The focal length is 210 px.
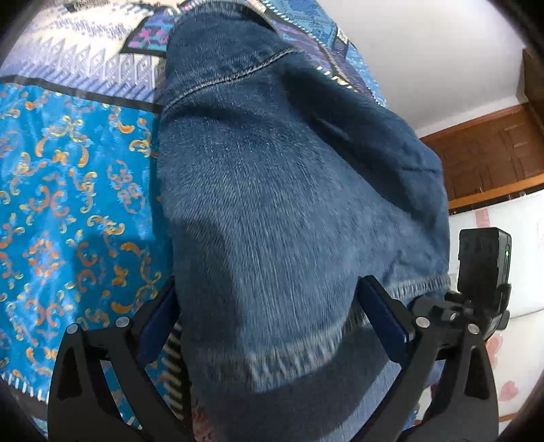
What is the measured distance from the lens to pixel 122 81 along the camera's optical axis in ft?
0.339

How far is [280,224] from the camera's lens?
0.087 m

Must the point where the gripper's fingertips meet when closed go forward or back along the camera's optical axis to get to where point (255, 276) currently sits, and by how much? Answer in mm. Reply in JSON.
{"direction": "back", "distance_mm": 49}

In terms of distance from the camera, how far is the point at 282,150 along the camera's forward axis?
0.099 meters

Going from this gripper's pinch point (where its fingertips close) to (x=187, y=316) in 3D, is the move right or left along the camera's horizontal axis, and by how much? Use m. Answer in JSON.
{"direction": "left", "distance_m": 0.038}

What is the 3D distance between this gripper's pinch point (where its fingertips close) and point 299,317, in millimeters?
51

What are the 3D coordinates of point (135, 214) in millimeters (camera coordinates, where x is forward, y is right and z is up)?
(127, -98, 4)

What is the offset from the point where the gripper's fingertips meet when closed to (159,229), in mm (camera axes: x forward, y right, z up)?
(5, -82, 28)

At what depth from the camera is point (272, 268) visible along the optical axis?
0.273 feet

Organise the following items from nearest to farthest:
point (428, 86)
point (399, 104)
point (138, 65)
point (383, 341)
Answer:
point (383, 341) < point (138, 65) < point (428, 86) < point (399, 104)

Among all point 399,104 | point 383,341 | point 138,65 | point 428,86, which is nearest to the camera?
point 383,341

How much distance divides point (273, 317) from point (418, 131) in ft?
8.014

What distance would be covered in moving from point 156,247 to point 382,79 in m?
1.788

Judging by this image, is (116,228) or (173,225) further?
(116,228)

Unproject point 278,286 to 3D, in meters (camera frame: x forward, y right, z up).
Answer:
(0.082, 0.003, -0.027)

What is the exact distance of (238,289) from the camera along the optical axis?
8.0 cm

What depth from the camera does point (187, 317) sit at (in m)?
0.082

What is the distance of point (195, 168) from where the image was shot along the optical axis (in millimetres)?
90

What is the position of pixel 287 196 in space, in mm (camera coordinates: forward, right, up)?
(92, 7, 10)

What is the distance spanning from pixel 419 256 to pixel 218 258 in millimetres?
142

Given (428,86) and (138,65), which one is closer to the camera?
(138,65)

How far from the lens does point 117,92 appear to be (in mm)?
105

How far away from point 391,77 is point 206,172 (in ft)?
5.825

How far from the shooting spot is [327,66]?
171mm

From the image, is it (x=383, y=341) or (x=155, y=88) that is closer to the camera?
(x=383, y=341)

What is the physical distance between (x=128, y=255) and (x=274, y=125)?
127mm

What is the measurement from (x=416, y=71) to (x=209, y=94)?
180.1 centimetres
